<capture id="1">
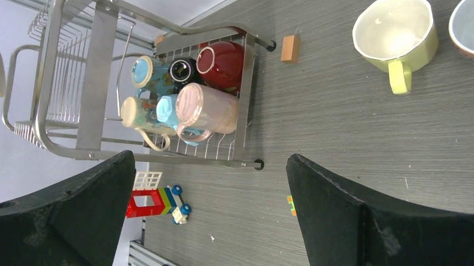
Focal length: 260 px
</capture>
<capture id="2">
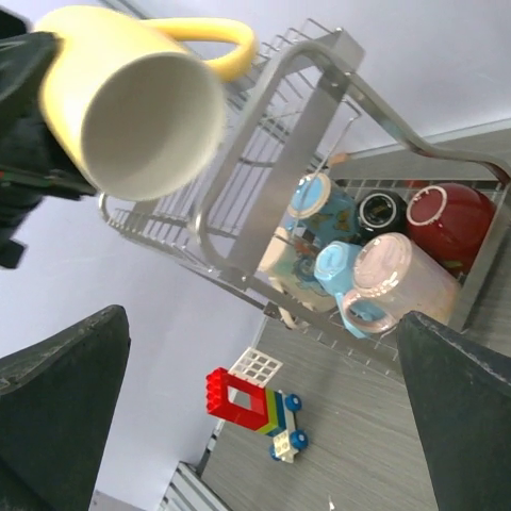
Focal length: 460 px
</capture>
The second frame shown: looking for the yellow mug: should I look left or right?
Left.
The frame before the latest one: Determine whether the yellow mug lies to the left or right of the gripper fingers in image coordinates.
Right.
